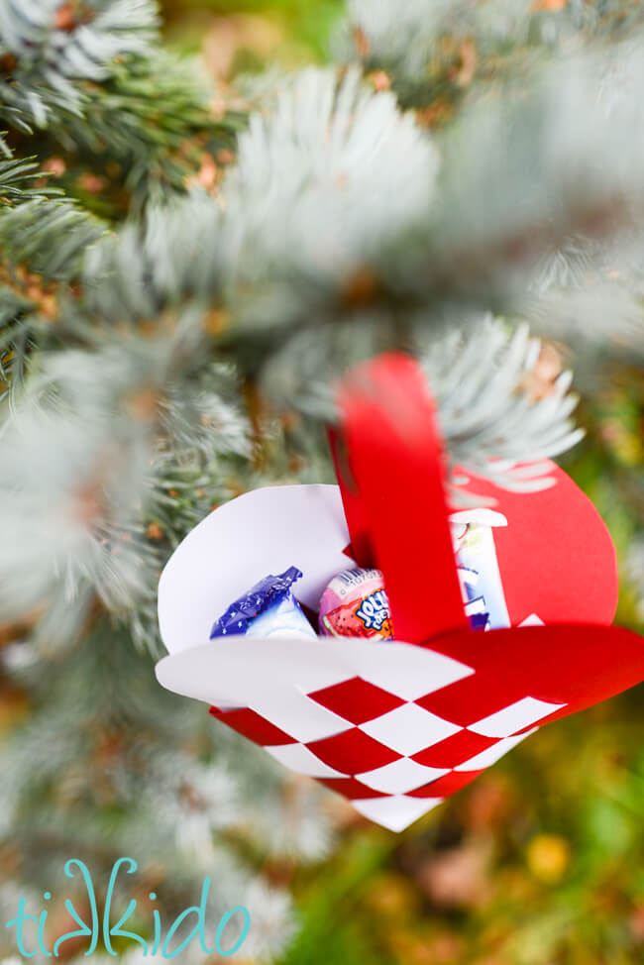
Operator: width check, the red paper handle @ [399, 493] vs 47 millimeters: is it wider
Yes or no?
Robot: no
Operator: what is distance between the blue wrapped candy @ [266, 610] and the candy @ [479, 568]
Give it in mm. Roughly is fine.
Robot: about 73 millimeters
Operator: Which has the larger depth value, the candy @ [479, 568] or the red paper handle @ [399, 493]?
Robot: the candy
